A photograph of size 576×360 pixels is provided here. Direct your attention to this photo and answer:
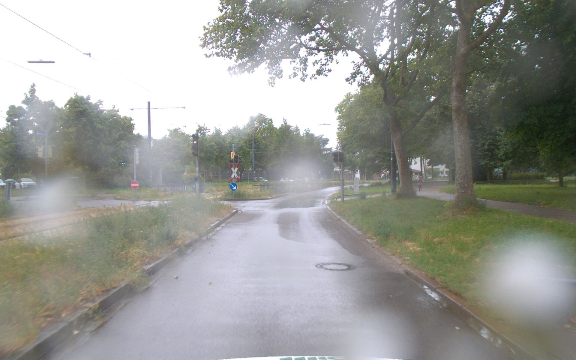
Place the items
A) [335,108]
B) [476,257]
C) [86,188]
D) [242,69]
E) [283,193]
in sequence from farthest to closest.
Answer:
[335,108], [86,188], [283,193], [242,69], [476,257]

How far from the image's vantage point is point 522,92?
21780 mm

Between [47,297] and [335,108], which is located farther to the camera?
[335,108]

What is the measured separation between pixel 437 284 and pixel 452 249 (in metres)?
2.33

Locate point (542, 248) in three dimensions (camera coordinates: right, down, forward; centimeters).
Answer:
(452, 124, 875)

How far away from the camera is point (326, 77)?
78.4 ft

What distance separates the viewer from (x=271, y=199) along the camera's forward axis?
37.1 meters

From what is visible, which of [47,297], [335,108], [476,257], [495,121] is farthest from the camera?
[335,108]

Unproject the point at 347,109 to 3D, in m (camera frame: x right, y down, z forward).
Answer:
(8.37, -9.88, 74.51)

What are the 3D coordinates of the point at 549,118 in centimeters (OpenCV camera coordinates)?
(1127, -244, 2124)

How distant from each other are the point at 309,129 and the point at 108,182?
1061 inches

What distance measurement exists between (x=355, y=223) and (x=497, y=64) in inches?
416

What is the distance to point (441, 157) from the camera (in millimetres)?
53037

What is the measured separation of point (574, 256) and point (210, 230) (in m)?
8.10

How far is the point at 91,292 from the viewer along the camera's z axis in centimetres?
585

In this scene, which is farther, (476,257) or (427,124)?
(427,124)

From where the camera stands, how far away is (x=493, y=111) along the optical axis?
25.0 m

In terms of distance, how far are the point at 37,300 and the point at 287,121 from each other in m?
49.5

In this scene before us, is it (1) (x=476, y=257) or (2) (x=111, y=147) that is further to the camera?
(2) (x=111, y=147)

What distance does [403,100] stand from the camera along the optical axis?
24047 mm

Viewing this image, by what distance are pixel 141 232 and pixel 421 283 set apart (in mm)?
5264

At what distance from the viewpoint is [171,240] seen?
9.85m

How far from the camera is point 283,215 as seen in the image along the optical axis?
2065 centimetres
